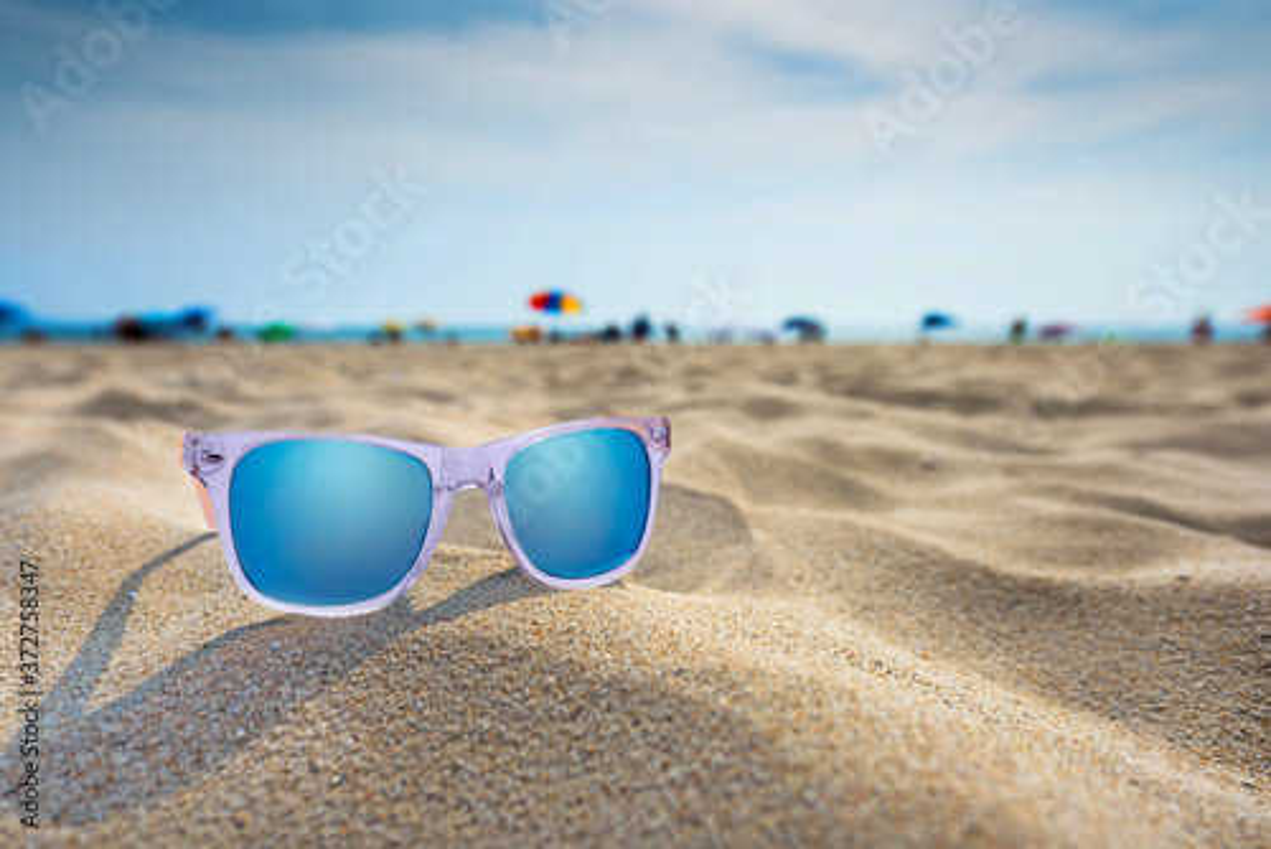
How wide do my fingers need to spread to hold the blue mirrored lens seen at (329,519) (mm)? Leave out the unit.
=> 55
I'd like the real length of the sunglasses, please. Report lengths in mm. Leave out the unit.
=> 128
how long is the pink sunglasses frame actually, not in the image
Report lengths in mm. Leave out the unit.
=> 130
